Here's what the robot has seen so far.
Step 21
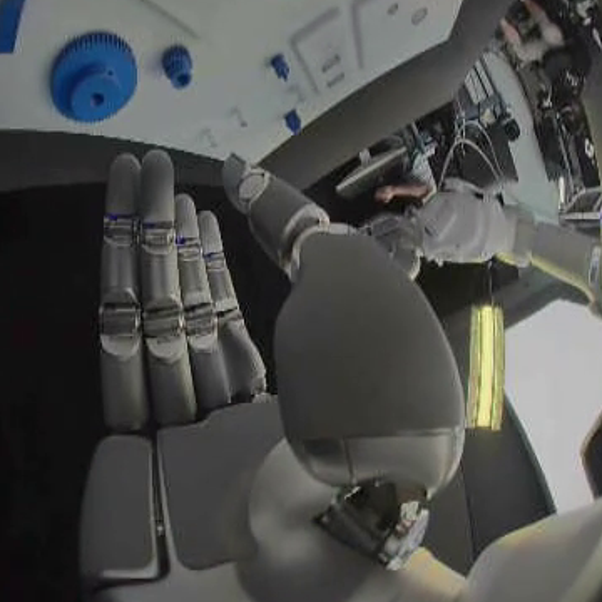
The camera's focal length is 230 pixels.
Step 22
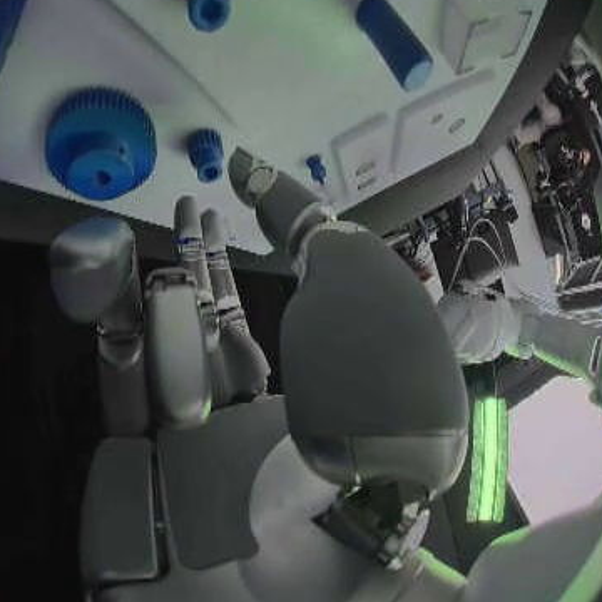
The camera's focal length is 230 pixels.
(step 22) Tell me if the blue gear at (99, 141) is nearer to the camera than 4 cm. No.
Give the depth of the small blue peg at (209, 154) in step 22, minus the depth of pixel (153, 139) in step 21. -6.4 cm.
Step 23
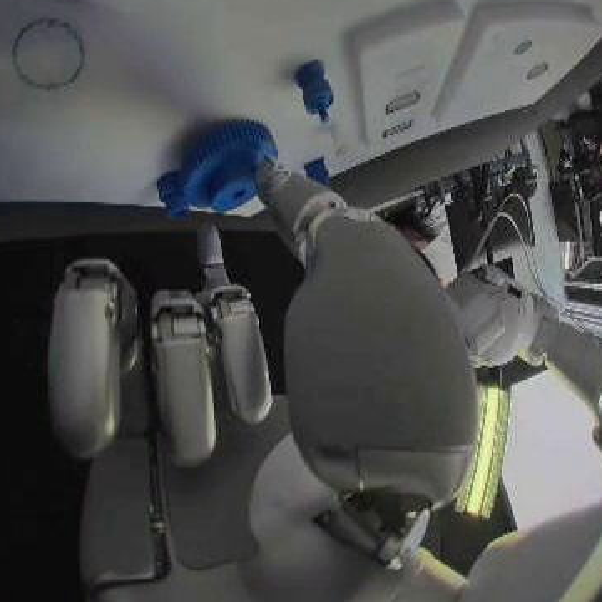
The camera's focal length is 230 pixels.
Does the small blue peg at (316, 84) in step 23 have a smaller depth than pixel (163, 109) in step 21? Yes.
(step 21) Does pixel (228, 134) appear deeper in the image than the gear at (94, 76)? Yes.
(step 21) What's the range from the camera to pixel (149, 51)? Roughly 9.0 cm.
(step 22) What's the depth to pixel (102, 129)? Roughly 6.2 cm.
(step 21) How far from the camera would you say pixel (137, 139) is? Roughly 15.8 cm.
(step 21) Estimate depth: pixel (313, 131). Roughly 36.5 cm.
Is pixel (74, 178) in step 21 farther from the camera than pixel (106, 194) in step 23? Yes.
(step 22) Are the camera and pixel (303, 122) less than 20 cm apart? Yes.
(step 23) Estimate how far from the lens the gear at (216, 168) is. Roughly 10.8 cm.
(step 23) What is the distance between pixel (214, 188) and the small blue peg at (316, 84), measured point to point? Roughly 7.1 cm.
